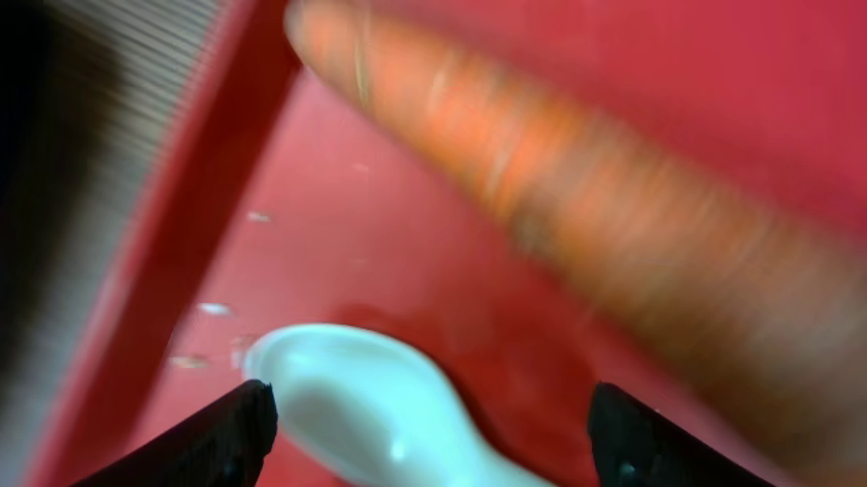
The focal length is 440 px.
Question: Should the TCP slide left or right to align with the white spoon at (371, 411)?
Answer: Confirmed: left.

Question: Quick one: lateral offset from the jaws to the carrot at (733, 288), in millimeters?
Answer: 61 mm to the right to line up with the carrot at (733, 288).

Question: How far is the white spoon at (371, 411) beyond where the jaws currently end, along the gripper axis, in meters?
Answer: 0.008 m or so.

